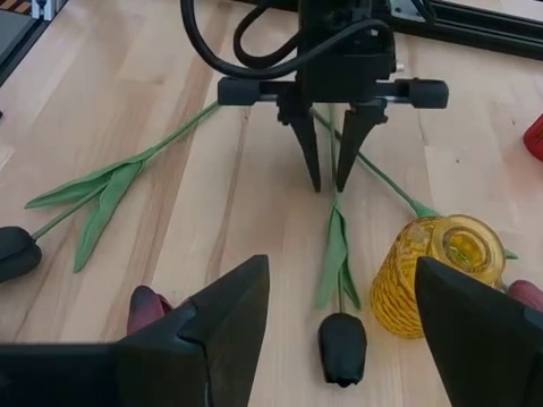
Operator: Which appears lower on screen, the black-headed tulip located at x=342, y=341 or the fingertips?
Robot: the black-headed tulip located at x=342, y=341
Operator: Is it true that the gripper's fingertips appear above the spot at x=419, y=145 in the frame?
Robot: no
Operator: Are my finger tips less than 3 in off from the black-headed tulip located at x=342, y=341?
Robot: no
